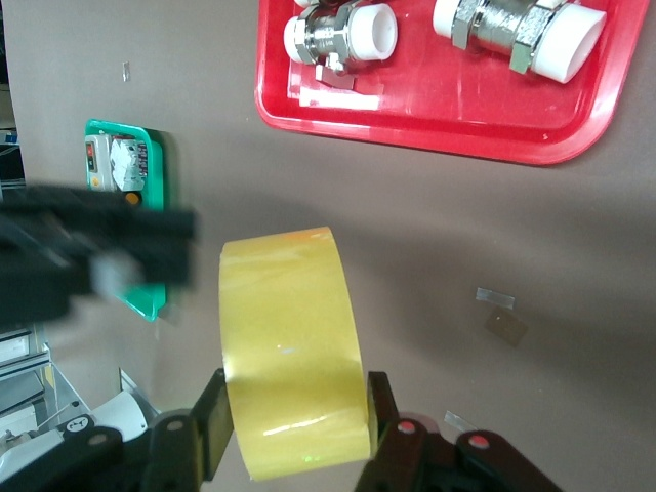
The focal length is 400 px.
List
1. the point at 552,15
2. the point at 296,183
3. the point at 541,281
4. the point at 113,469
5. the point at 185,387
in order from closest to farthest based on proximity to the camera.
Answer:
the point at 113,469 < the point at 552,15 < the point at 541,281 < the point at 296,183 < the point at 185,387

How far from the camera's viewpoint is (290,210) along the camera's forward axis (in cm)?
46.6

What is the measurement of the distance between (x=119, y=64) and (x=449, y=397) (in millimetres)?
723

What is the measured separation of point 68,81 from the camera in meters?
0.826

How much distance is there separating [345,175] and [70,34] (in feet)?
2.423

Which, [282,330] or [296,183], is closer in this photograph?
[282,330]

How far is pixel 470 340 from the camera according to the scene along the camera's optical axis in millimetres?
349

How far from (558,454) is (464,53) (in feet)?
1.076

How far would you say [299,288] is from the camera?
14.4cm

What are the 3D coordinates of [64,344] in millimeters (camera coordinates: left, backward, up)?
(804, -1186, -294)

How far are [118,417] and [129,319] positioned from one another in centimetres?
20.8

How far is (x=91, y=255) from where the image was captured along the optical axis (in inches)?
7.91

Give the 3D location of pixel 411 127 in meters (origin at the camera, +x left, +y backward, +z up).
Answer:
(-0.068, -0.333, 0.101)

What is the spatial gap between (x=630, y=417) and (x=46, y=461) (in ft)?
1.133

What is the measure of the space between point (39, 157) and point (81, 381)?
0.633 m

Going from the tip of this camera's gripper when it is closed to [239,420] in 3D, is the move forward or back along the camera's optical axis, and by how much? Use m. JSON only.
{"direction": "back", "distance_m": 0.029}

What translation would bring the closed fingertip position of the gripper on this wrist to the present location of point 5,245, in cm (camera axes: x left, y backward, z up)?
(14.6, -2.6, 6.1)

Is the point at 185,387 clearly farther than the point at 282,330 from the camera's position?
Yes

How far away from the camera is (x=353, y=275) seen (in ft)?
1.386

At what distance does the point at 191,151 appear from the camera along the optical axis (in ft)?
1.893

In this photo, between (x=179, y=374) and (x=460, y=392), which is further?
(x=179, y=374)

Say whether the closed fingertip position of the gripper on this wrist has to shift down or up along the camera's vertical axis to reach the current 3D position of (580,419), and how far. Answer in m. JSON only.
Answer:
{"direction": "down", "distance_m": 0.073}

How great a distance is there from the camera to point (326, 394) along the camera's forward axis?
135 millimetres

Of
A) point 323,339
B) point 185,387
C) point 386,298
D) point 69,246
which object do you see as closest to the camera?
point 323,339

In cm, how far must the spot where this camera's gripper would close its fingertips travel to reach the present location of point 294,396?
3.1

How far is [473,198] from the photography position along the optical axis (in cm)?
32.7

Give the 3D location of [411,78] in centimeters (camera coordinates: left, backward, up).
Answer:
(-7.0, -34.1, 14.6)
